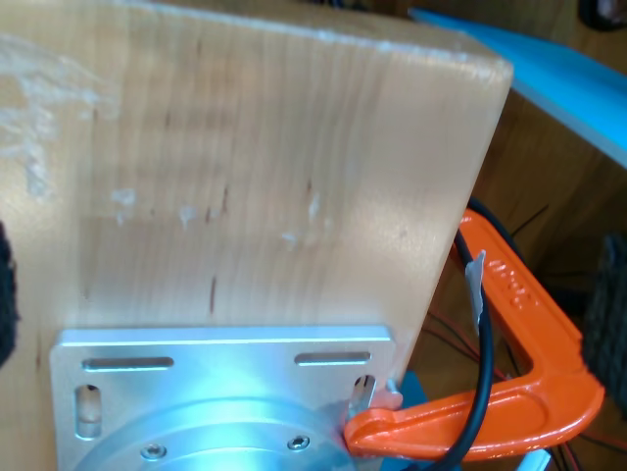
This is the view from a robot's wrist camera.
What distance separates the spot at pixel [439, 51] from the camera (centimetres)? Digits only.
18.2
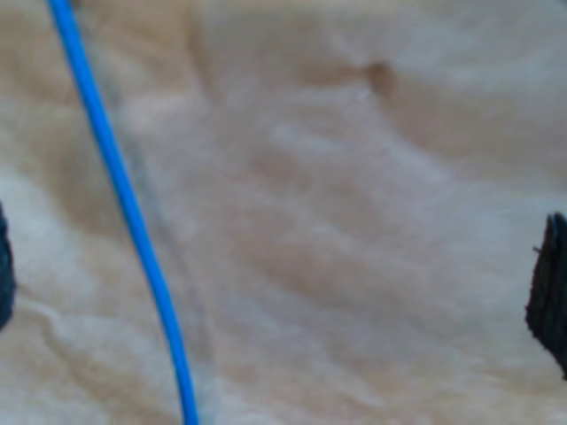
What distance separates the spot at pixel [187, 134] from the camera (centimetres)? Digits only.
23.7
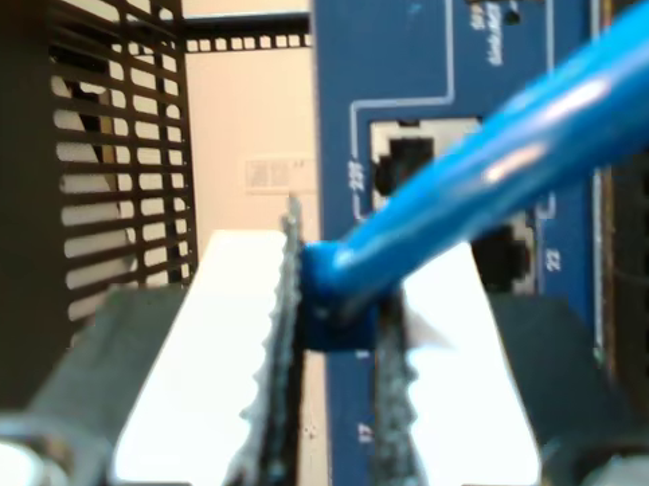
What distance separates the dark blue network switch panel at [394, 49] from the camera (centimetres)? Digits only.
12.8
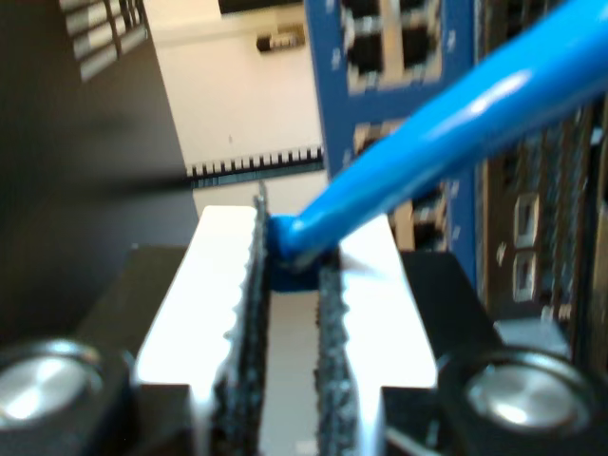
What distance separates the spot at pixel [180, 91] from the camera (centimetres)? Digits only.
218.4
